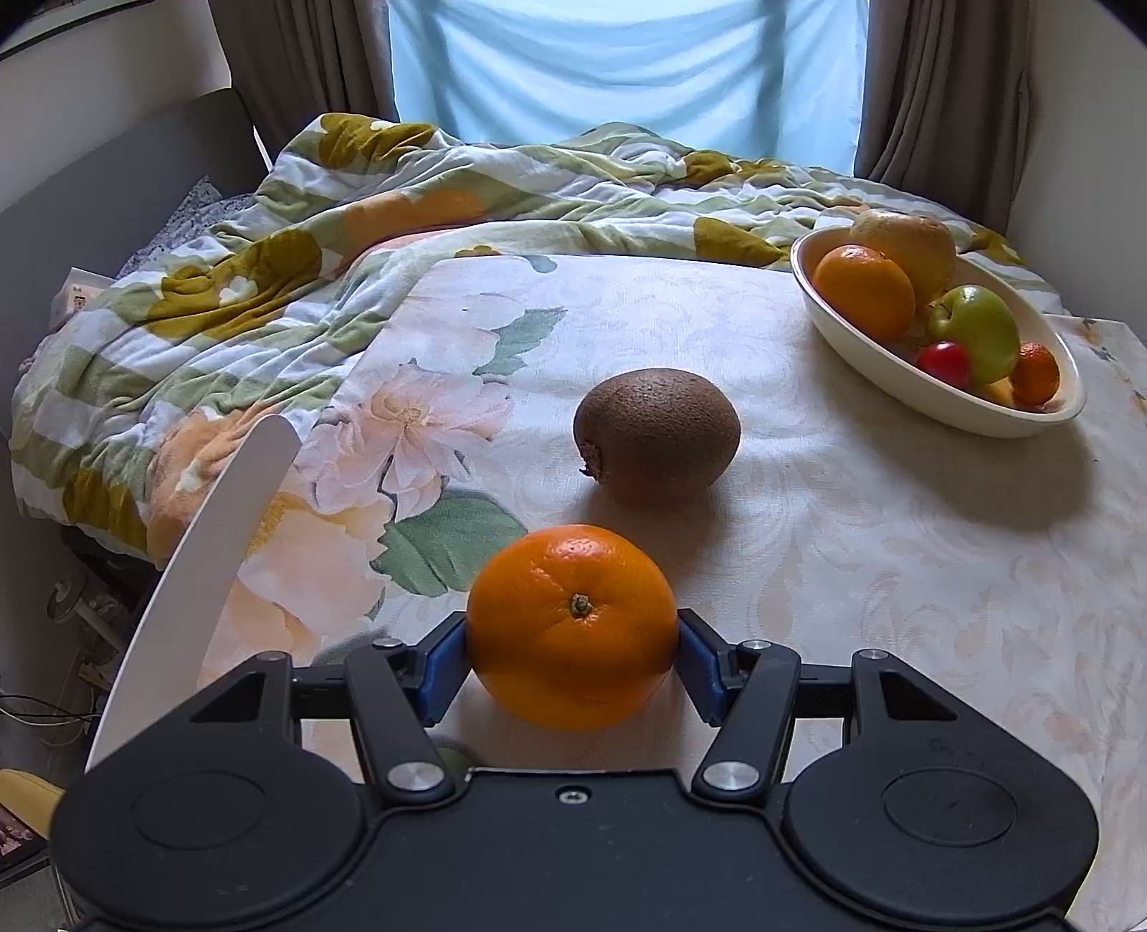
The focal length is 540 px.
* **width of the brown kiwi near (657, 434) in scene:** 2.1 inches
* **measured depth of the brown kiwi near (657, 434):** 6.9 inches
* **camera-nearest of the rumpled floral quilt near (302, 237) and the cream oval bowl near (933, 391):** The cream oval bowl
* **distance from the rumpled floral quilt near (302, 237) to the cream oval bowl near (933, 391):** 34.9 inches
